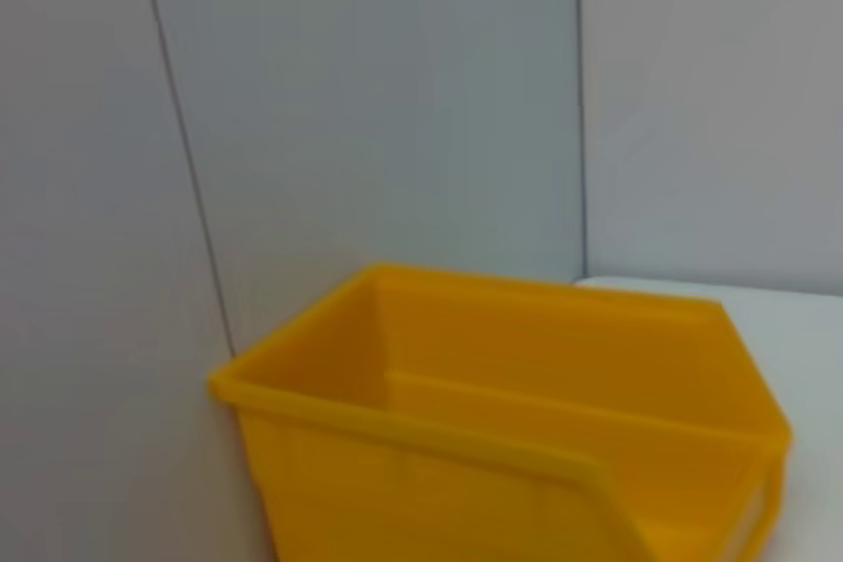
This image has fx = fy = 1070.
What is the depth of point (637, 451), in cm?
51.9
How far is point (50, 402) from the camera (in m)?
0.40
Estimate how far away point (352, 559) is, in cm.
49.5
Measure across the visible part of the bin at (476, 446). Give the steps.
Real size ≈ 26.0 cm
Opposite edges: (210, 386), (778, 506)
Apparent size = √((778 - 210)² + (506 - 386)²) = 581 px
